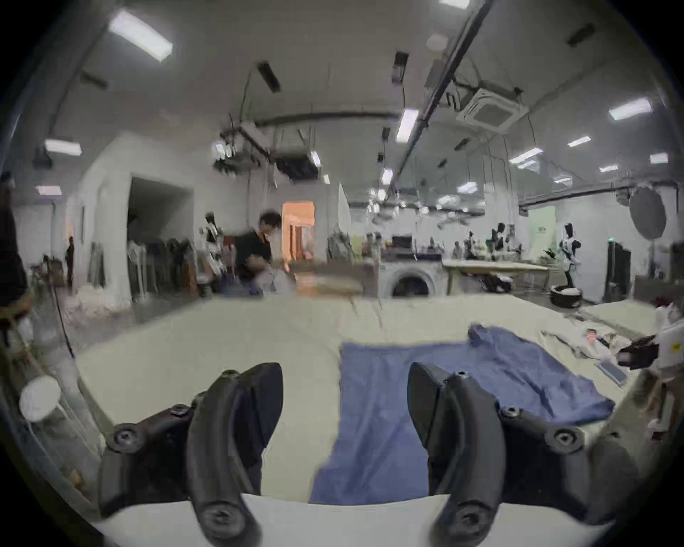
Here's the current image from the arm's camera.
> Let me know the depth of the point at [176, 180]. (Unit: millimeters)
3305 mm
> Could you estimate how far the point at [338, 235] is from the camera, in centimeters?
200.8 cm
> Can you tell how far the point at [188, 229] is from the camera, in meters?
4.037 m
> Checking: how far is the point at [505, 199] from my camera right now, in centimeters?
511.9 cm
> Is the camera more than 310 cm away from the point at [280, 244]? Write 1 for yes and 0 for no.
1
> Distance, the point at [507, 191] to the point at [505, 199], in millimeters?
319 mm
